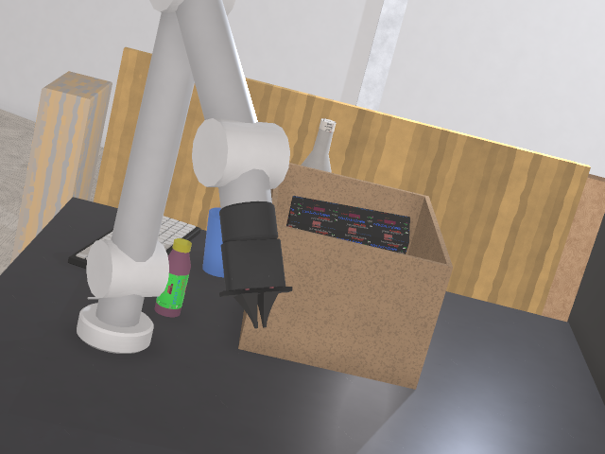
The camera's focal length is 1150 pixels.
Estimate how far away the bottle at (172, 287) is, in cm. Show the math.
True span ≈ 13.4 cm
Endpoints: (166, 316), (184, 239)
Apparent span = √((184 - 166)² + (316 - 239)²) = 79 px
Depth = focal length × true span / apparent span = 1150 × 13.4 / 79 = 195.1 cm
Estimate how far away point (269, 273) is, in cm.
146.4
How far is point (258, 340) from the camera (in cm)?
186.1
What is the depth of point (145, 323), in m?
1.78
